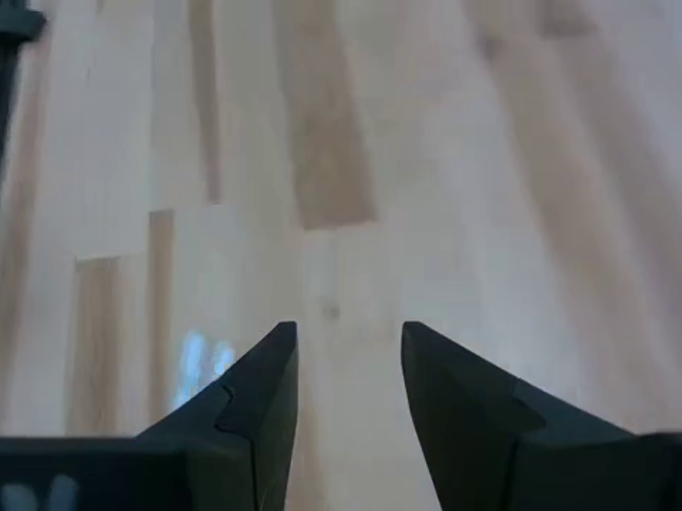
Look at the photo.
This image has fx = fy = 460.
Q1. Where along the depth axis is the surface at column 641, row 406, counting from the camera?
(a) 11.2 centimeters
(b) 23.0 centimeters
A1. b

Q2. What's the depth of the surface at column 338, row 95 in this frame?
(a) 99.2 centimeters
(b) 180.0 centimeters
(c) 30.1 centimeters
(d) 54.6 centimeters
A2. c

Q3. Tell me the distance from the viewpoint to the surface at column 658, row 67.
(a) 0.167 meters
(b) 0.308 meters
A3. b

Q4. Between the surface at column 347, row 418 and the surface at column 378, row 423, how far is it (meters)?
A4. 0.015 meters

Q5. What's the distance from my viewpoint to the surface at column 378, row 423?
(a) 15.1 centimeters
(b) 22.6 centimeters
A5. b

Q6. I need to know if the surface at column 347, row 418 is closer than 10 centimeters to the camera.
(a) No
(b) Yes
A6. a

